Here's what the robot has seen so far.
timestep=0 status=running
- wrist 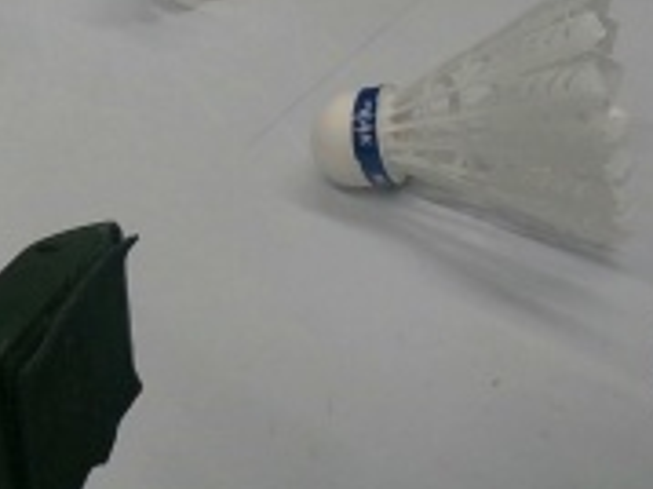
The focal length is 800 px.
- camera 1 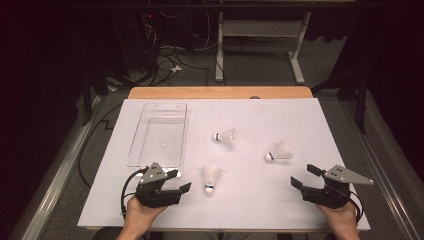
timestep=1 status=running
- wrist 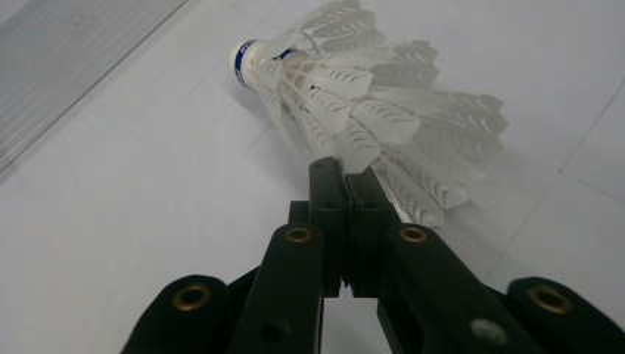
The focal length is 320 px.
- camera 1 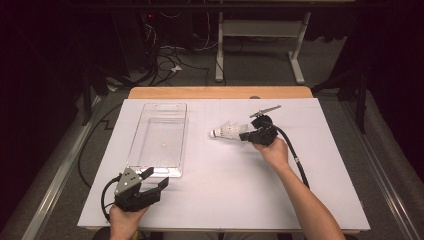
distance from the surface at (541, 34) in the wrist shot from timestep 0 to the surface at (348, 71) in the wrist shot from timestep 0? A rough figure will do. Close to 10 centimetres.
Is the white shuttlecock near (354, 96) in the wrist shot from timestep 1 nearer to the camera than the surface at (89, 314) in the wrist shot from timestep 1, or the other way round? That's the white shuttlecock near (354, 96) in the wrist shot from timestep 1.
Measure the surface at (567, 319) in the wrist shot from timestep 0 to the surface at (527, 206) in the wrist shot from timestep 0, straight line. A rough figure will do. I'd say 3 centimetres.
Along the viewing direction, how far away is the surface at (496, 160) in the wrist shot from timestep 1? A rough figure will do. 13 centimetres from the camera.
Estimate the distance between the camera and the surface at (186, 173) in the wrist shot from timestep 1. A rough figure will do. Roughly 17 centimetres.
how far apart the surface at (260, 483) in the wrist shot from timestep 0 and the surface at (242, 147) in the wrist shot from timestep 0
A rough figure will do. About 11 centimetres, straight-line.
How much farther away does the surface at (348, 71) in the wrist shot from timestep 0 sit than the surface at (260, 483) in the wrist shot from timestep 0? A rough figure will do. By about 10 centimetres.
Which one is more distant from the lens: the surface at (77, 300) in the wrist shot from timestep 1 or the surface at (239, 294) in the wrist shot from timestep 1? I'd go with the surface at (77, 300) in the wrist shot from timestep 1.
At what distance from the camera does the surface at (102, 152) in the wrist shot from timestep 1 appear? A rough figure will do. Its depth is about 19 centimetres.
